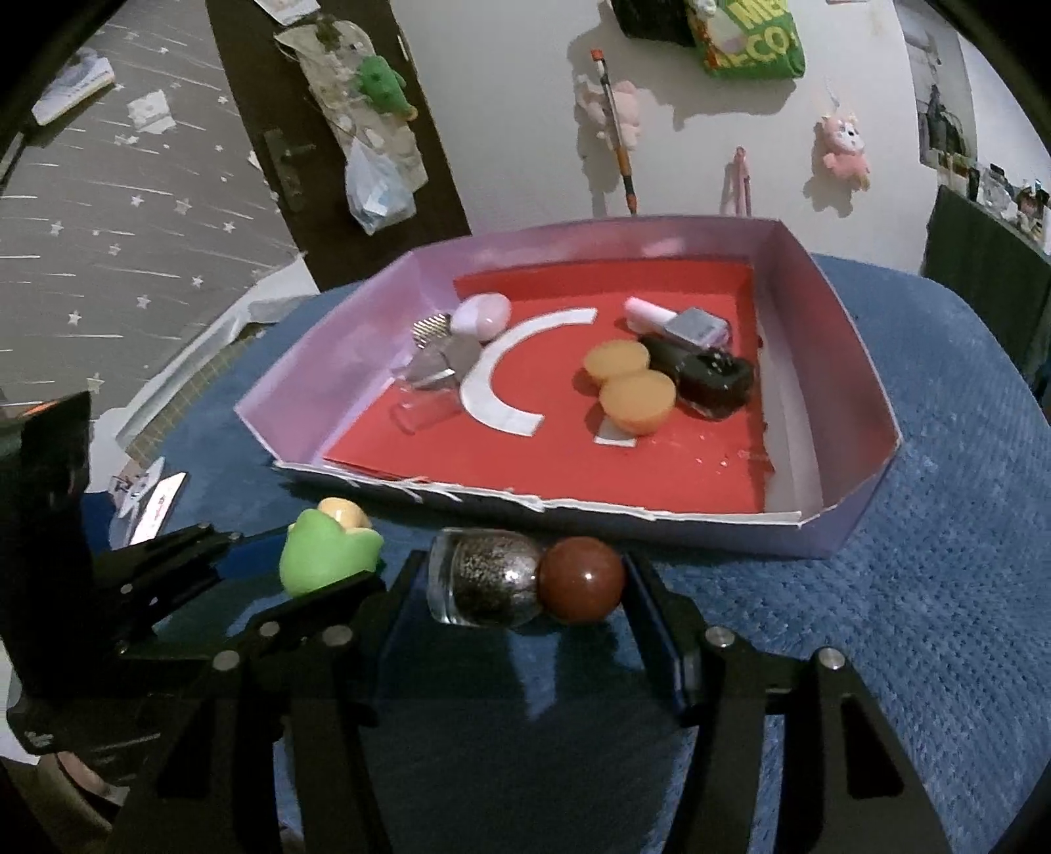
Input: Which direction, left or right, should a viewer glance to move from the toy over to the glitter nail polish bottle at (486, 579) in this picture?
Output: Right.
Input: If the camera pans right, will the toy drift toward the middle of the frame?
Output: No.
